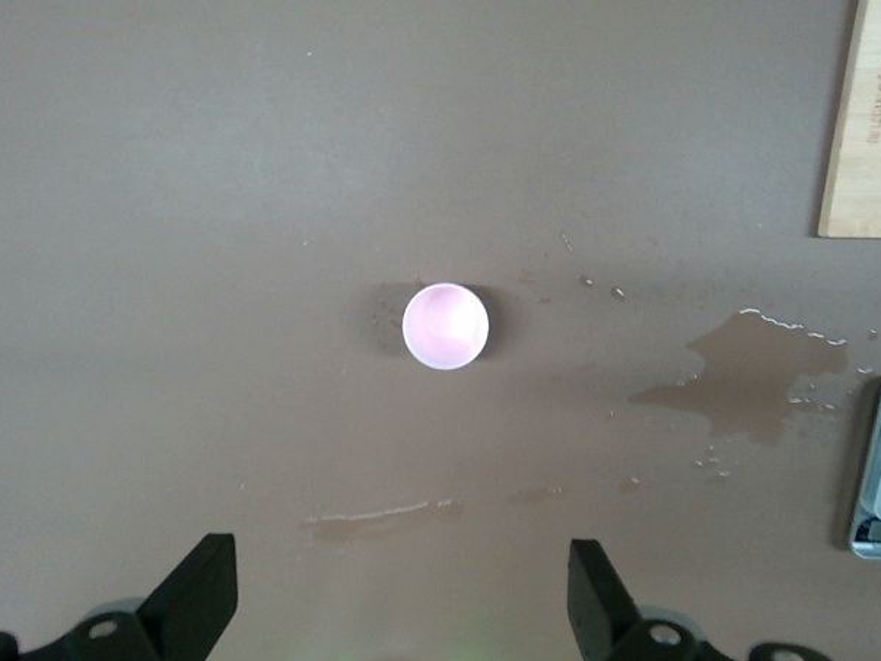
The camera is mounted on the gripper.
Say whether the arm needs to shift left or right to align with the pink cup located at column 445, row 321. right
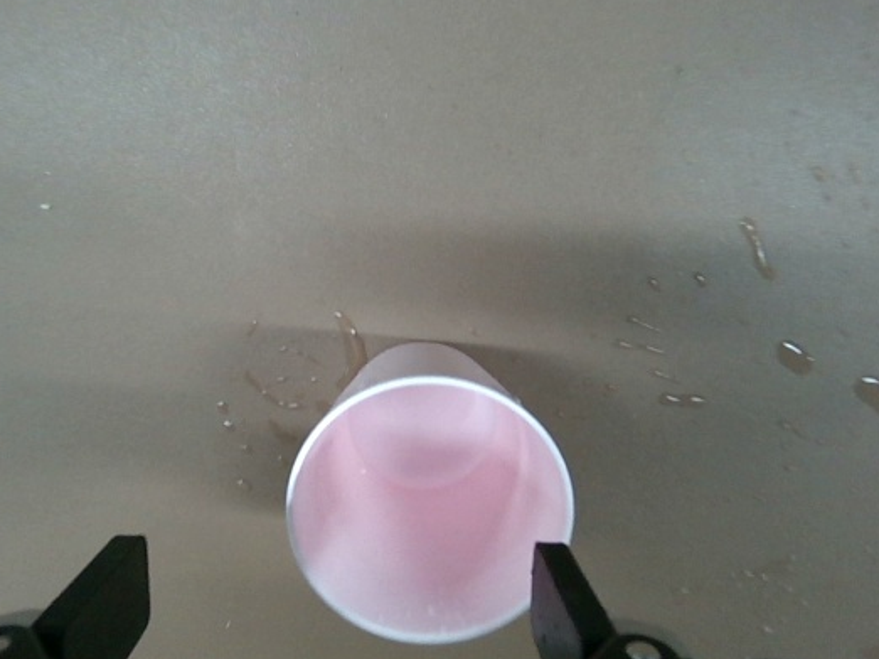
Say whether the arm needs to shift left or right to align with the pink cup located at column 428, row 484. right
